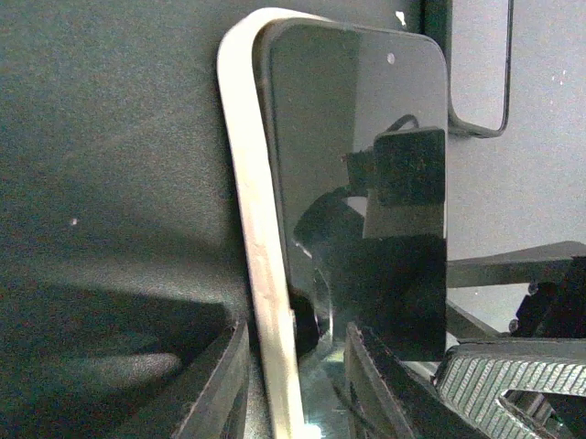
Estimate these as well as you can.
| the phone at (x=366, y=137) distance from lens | 10.1 cm |
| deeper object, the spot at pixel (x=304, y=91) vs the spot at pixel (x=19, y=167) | The spot at pixel (x=304, y=91) |
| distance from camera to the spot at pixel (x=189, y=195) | 8.5 cm |
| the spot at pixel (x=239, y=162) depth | 8.3 cm |
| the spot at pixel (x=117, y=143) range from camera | 7.3 cm |
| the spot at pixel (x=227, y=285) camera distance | 9.4 cm |
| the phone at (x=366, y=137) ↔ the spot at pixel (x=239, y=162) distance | 3.9 cm |
